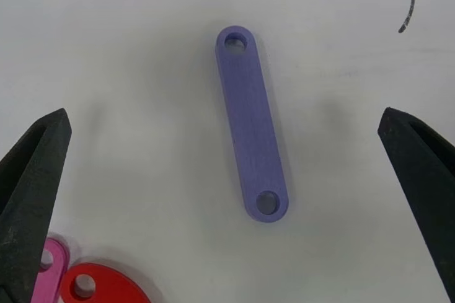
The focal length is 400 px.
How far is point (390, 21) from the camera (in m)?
0.194
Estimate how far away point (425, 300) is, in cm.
17.6
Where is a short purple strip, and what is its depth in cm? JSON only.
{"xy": [251, 124], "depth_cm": 17.3}
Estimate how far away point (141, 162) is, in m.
0.177
